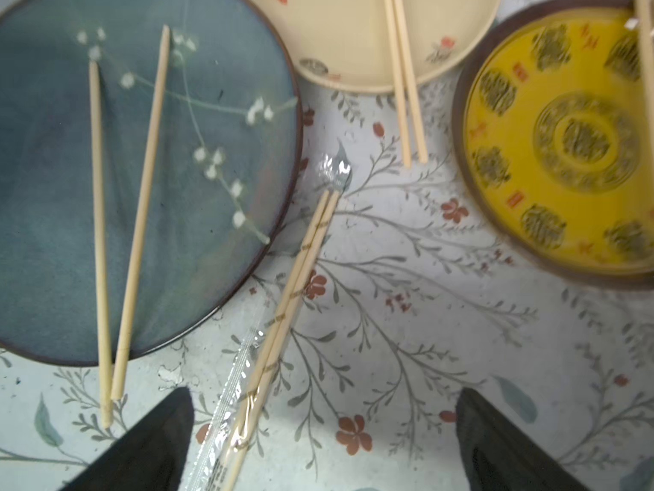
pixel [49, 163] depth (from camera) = 17 centimeters
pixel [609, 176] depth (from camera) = 16 centimeters
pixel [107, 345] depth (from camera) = 13 centimeters
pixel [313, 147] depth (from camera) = 17 centimeters
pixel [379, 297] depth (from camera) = 16 centimeters
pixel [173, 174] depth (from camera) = 17 centimeters
